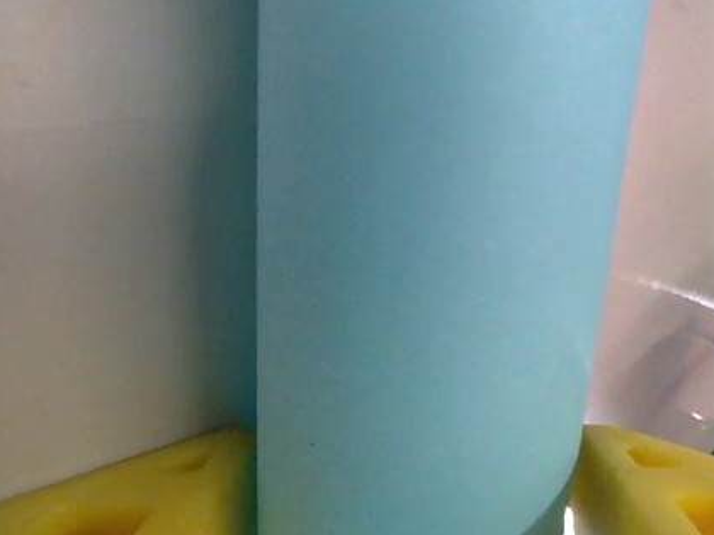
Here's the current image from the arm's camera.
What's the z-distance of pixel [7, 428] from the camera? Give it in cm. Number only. 7.3
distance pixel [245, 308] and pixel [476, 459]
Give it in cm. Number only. 3.5
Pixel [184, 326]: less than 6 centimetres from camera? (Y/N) N
